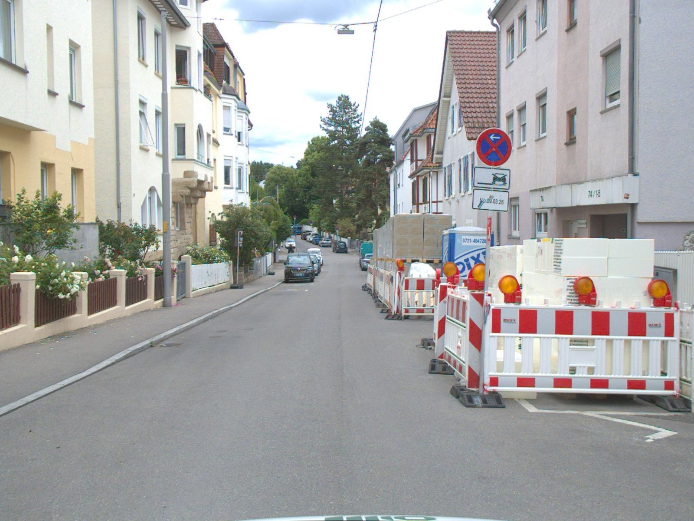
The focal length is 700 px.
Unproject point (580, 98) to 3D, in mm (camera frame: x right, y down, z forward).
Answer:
(5779, -3828, 17365)

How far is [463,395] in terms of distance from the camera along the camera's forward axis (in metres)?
7.92

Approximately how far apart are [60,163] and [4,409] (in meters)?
12.7

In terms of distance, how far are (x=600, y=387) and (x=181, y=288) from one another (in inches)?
749

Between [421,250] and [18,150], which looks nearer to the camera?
[18,150]

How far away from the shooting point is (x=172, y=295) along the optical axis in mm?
22758

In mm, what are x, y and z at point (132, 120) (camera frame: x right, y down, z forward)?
(-7735, -4835, 25220)

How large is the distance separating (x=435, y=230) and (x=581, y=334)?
1287cm

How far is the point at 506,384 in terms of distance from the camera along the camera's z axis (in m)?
7.61

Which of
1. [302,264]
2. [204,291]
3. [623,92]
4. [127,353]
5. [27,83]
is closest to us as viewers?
[127,353]

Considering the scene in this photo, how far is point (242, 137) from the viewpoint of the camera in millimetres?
50045

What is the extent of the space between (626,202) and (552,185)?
5.68 metres

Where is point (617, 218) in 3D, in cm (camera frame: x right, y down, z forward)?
(647, -96, 1680)

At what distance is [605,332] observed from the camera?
25.0ft

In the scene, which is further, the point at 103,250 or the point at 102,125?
the point at 102,125

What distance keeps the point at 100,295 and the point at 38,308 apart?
3.35 m

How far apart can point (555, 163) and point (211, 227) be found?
25257mm

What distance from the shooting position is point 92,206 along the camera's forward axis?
2114 cm

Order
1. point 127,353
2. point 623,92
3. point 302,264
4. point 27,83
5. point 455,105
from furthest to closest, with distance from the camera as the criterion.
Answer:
point 302,264 > point 455,105 > point 27,83 > point 623,92 > point 127,353

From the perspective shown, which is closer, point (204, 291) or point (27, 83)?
point (27, 83)

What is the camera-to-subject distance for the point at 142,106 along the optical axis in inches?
1060

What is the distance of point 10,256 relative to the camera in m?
13.4

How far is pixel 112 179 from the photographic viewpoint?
25.2m
